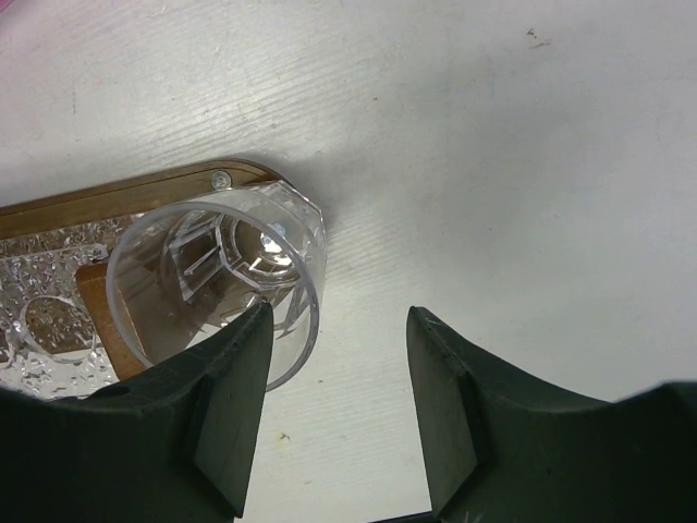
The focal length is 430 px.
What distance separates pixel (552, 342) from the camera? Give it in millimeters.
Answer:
The camera is 286 millimeters from pixel (552, 342).
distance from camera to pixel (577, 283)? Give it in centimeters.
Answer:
27.1 centimeters, roughly.
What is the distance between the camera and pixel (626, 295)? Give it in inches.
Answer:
Maybe 10.7 inches.
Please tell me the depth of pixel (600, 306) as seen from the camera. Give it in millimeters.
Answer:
The camera is 275 millimeters from pixel (600, 306).
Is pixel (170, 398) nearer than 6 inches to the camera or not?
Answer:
Yes
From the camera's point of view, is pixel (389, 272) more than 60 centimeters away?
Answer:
No
